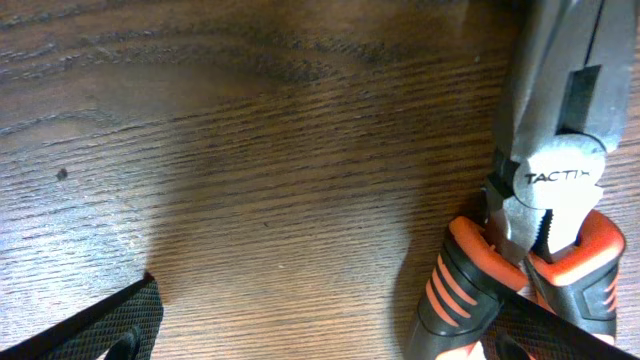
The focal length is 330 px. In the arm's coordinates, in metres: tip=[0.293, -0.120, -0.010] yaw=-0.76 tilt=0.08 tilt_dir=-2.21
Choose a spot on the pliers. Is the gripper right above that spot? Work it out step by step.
Pliers: pixel (561, 116)
Spot straight below the gripper: (316, 292)
Gap right in the picture ~ 0.042 m
Gap up in the picture ~ 0.059 m
Picture right, in the arm's axes = (cos(yaw), sin(yaw)) = (cos(-0.76), sin(-0.76)) = (0.725, -0.689)
Picture up, in the arm's axes = (-sin(yaw), cos(yaw)) = (0.689, 0.725)
Move = gap right * picture right + gap up * picture up = 0.042 * (0.725, -0.689) + 0.059 * (0.689, 0.725) = (0.071, 0.014) m
Goal = tip + move = (0.293, -0.120) + (0.071, 0.014) = (0.364, -0.106) m
Length of the move = sqrt(0.071**2 + 0.014**2) = 0.072 m
Lined up (within 0.02 m)? 0.072 >= 0.02, so no
